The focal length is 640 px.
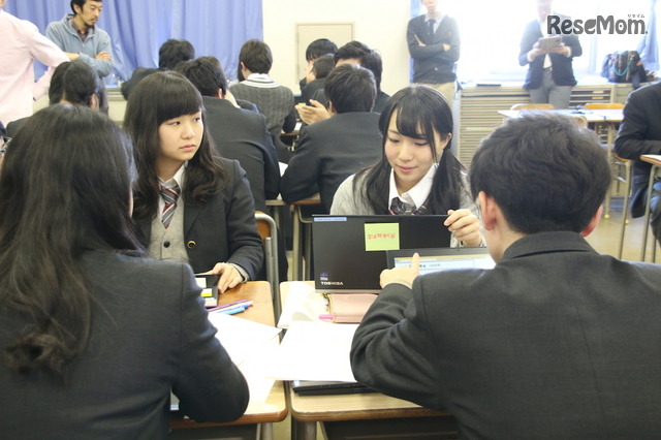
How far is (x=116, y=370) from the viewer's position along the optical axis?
3.40ft

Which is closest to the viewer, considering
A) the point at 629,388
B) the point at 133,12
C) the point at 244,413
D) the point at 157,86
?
the point at 629,388

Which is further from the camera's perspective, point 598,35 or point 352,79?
point 598,35

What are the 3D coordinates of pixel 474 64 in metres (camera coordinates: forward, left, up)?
(7.52, -1.69, 1.82)

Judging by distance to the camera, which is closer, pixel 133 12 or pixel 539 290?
pixel 539 290

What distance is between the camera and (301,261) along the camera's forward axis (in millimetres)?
3531

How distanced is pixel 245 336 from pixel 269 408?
0.30 meters

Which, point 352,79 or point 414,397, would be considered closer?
point 414,397

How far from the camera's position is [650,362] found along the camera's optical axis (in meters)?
1.03

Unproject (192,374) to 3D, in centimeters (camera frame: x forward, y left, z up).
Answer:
(114, 24, -27)

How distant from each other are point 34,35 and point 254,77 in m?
1.49

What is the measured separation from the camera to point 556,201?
3.66 ft

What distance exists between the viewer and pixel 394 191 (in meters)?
2.13

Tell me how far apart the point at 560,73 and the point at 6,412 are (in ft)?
21.2

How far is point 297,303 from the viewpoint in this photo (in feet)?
5.97

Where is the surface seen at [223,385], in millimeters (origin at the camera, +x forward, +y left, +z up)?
(1188, 198, -307)

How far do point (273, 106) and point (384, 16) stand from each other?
10.3ft

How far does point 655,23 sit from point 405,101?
631cm

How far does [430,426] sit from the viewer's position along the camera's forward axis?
1.57m

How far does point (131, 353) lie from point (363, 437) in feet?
2.38

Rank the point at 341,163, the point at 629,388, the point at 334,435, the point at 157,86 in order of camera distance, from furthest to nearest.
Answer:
the point at 341,163, the point at 157,86, the point at 334,435, the point at 629,388

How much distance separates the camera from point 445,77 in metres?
6.92

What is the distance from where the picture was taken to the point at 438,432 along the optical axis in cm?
156
